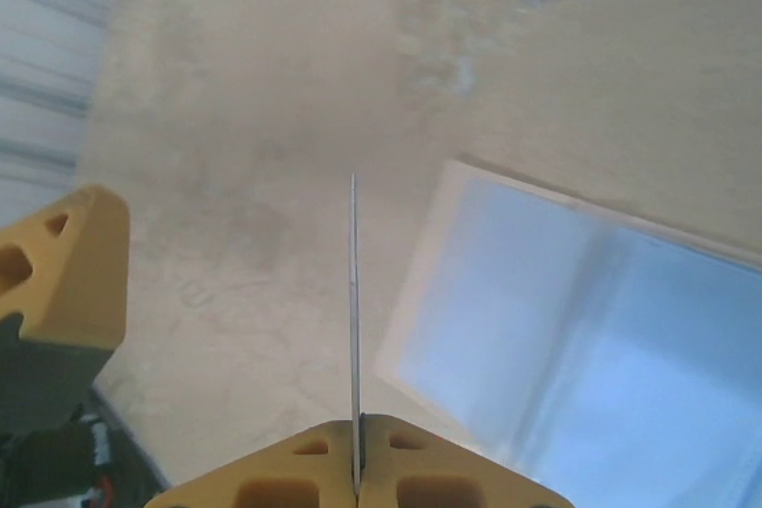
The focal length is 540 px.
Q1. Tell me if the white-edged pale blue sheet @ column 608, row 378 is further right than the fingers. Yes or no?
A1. Yes

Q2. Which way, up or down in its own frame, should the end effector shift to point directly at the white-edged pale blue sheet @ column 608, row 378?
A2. Down

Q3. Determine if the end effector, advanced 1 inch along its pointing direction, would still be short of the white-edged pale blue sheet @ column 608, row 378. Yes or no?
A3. Yes

